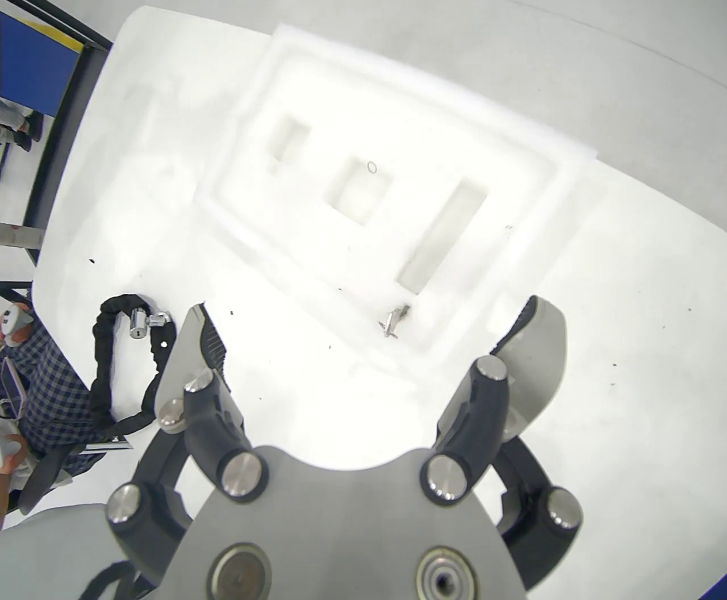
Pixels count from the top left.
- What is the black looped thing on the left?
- It looks like a fabric-covered chain lock.
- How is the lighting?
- Bright, with washed-out whites
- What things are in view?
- Foam tray, keys, chain lock, gripper, white table, person
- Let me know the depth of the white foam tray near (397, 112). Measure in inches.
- 8.7 in.
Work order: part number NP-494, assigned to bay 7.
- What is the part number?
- The part number is NP-494.
